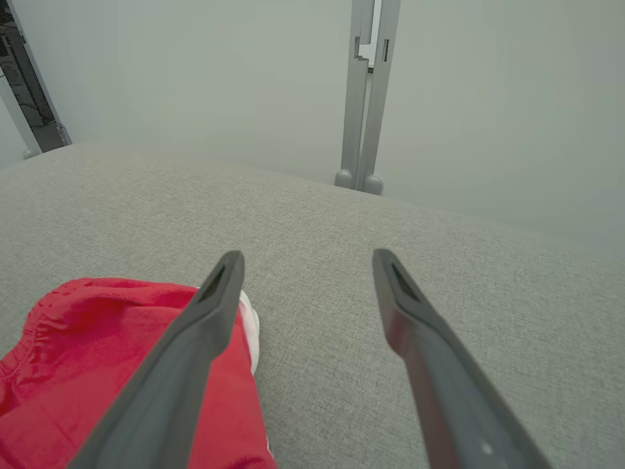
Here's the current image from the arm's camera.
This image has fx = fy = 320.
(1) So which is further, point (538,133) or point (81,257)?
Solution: point (538,133)
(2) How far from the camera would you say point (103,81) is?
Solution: around 851 mm
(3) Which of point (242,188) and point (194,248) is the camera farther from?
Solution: point (242,188)
